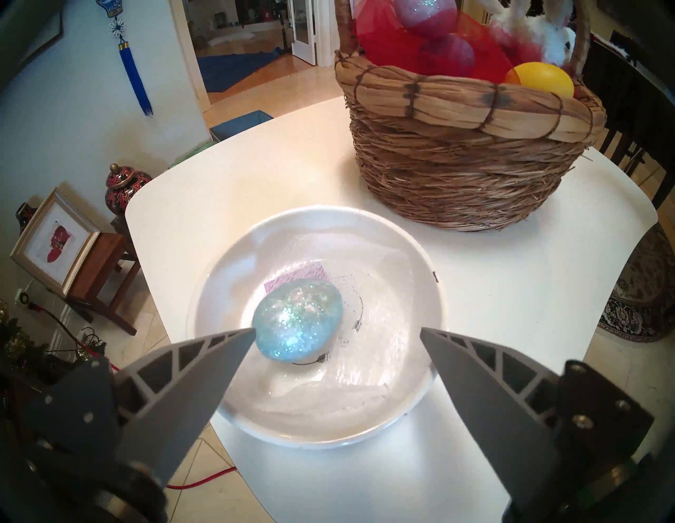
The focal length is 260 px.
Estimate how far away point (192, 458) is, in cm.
72.5
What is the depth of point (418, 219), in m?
0.226
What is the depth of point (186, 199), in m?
0.267
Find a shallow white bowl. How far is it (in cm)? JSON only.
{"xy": [387, 288], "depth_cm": 17.4}
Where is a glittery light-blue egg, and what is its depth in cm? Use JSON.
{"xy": [297, 323], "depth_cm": 12.5}
